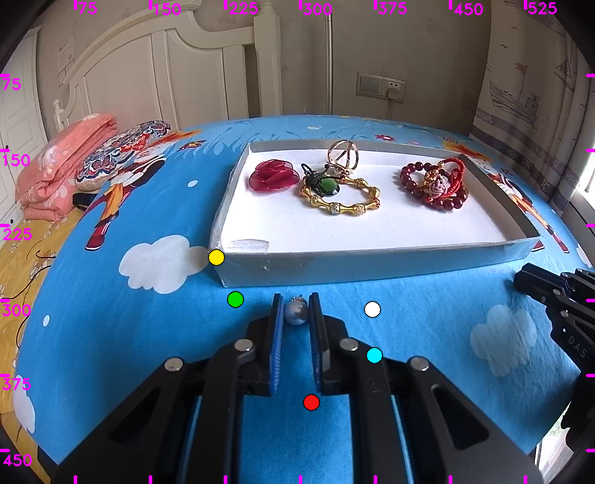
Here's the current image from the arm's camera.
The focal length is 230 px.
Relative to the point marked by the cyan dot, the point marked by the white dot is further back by 6 centimetres.
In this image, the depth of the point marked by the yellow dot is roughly 12 centimetres.
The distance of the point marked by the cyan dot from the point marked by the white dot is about 6 centimetres.
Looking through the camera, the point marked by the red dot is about 9 centimetres away.
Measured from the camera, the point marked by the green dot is 14 centimetres away.
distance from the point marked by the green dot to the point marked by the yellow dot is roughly 3 centimetres
